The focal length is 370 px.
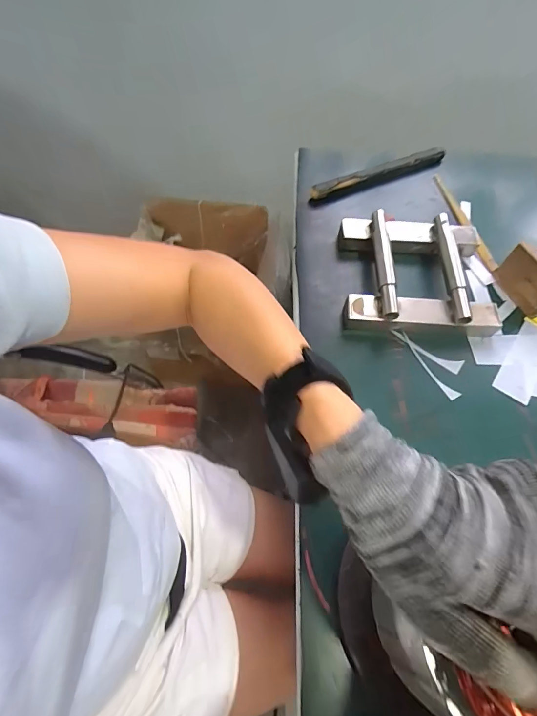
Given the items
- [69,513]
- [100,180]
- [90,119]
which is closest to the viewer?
[69,513]

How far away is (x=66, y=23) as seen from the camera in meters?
0.73

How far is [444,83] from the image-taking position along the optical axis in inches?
46.91

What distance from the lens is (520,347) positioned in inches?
19.01

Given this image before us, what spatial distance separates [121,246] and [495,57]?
1293 millimetres

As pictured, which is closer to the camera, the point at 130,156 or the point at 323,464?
the point at 323,464

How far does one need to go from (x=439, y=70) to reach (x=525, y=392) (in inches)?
47.36

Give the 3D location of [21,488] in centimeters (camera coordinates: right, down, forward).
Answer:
(-14.3, 7.6, 21.5)

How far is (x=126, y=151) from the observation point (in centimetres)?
107.7

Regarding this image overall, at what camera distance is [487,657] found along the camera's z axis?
0.16 meters

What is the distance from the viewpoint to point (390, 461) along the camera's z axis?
18.9 centimetres

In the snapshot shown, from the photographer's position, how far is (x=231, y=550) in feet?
1.70

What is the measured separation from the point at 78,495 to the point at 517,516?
0.27 metres

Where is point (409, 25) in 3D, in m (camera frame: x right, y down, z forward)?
(0.399, -0.940, 1.050)

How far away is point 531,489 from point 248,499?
412 millimetres

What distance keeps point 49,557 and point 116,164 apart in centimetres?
120.2

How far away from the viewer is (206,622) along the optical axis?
483 millimetres

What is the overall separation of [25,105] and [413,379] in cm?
117.3

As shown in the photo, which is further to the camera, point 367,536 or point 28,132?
point 28,132

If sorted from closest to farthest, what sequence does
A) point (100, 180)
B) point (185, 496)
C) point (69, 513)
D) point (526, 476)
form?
point (526, 476), point (69, 513), point (185, 496), point (100, 180)

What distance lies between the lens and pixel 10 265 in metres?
0.20

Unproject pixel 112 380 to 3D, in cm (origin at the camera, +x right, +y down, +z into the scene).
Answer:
(-29.0, 4.1, 68.9)

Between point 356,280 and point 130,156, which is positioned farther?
point 130,156
